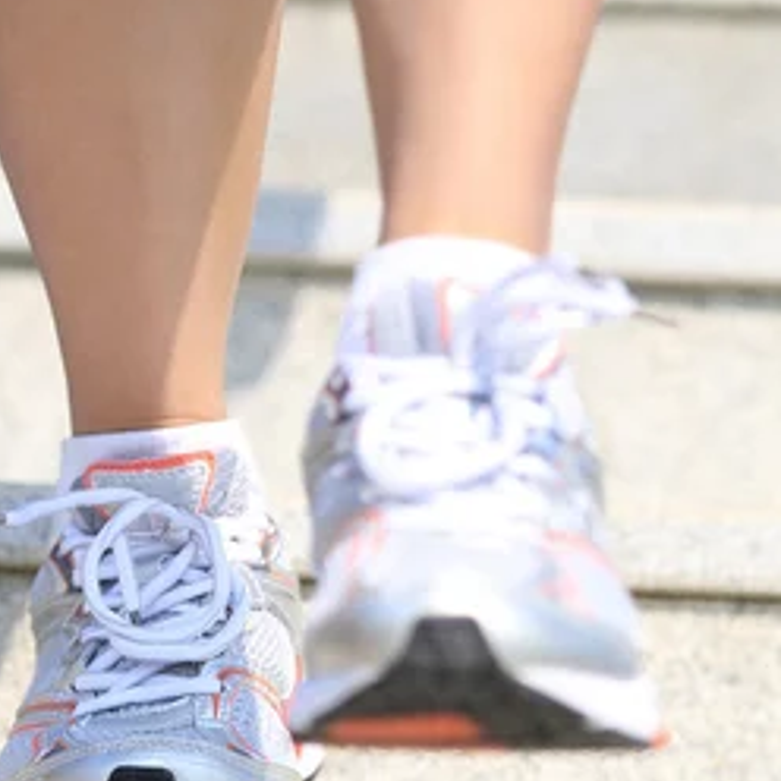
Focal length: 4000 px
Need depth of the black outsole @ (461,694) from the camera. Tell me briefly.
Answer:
Roughly 3.8 ft from the viewpoint.
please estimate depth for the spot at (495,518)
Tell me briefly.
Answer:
Depth: 4.0 ft.
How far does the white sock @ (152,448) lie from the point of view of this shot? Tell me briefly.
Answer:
About 4.2 ft from the camera.
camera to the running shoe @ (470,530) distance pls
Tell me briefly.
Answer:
Estimated at 4.0 ft.
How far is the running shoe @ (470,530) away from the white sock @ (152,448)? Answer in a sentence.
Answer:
It's about 0.4 ft.
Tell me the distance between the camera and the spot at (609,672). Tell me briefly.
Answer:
Somewhere near 3.9 ft.
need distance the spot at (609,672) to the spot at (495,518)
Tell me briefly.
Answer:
roughly 0.2 ft
